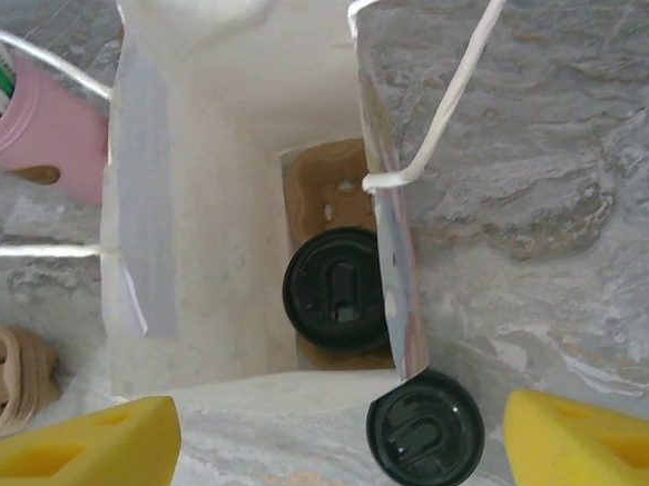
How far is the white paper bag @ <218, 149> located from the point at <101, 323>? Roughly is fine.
12 in
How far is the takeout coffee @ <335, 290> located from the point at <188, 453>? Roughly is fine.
11 in
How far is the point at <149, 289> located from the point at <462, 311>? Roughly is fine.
11 in
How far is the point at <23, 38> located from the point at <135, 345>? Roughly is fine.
26 in
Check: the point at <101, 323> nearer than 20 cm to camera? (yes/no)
No
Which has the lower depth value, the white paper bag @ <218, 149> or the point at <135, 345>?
The point at <135, 345>
